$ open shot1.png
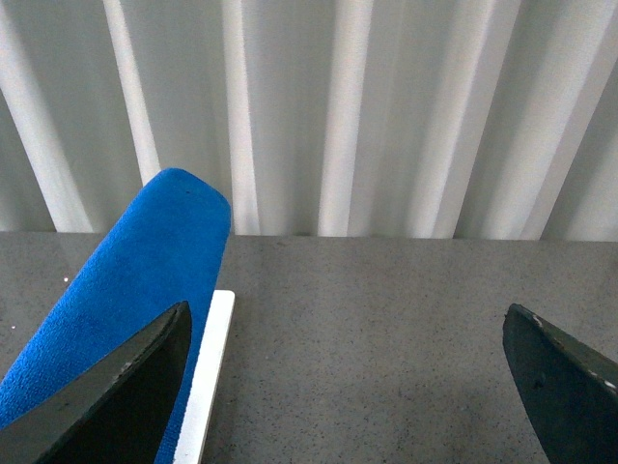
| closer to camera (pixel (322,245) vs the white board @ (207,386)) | The white board @ (207,386). |
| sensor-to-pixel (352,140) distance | 56.6 centimetres. |
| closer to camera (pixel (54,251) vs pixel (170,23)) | Pixel (170,23). |
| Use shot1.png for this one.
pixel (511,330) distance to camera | 9.8 centimetres. |
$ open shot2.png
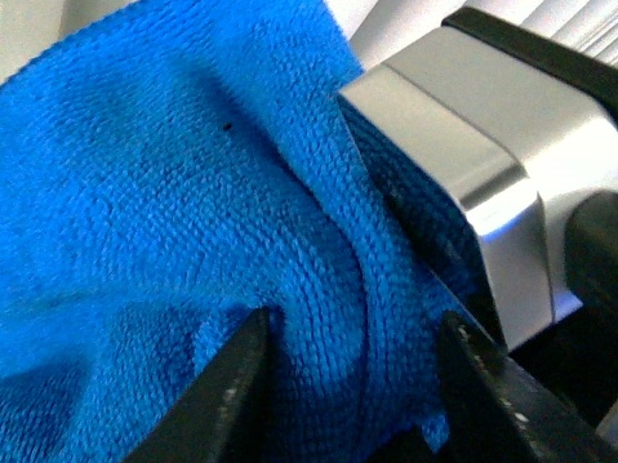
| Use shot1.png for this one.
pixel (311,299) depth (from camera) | 52.4 centimetres. |
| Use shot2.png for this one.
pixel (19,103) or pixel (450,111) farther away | Pixel (19,103). |
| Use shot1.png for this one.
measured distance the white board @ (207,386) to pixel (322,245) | 31.8 centimetres. |
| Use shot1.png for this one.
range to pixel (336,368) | 42.3 centimetres. |
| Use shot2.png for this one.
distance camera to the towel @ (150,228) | 10.6 centimetres. |
